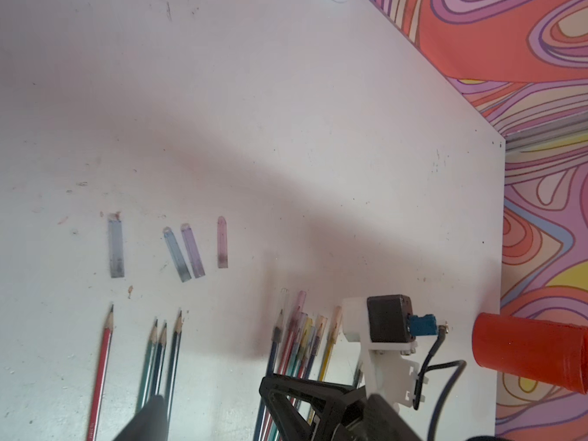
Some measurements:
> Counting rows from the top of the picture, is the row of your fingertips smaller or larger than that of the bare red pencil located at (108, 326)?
larger
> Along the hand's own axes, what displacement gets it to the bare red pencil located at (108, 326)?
132 mm left, 79 mm down, 129 mm forward
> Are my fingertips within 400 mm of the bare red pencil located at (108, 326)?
yes
